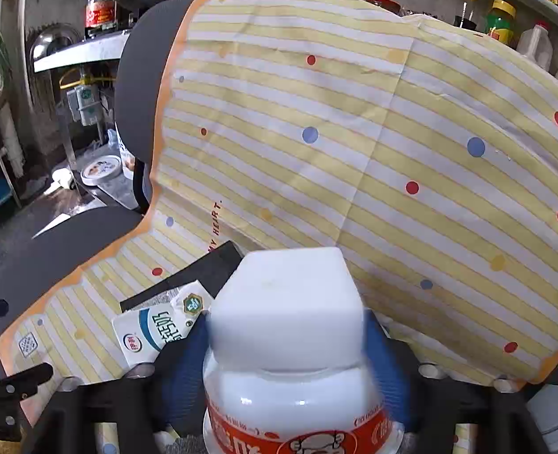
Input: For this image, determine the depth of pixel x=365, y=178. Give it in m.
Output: 0.208 m
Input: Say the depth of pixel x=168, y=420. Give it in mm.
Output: 58 mm
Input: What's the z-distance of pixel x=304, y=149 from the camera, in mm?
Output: 234 mm
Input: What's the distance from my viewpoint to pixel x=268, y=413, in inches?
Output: 3.9 in
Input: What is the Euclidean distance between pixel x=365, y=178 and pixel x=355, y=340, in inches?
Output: 5.5 in
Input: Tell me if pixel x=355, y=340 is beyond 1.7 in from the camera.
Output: yes
